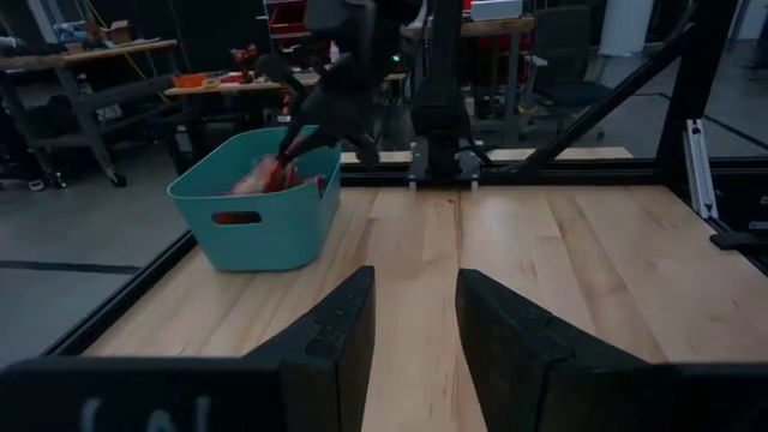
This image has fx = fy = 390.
In the photo, the basket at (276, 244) is found to the left of the gripper.
